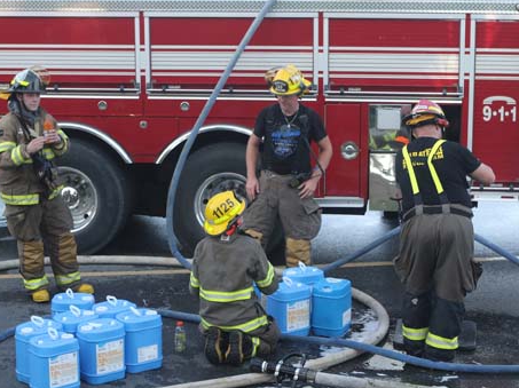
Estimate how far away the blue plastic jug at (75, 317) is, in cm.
635.5
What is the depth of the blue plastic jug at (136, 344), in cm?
635.5
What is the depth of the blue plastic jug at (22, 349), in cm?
614.5
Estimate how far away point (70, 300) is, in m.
6.721
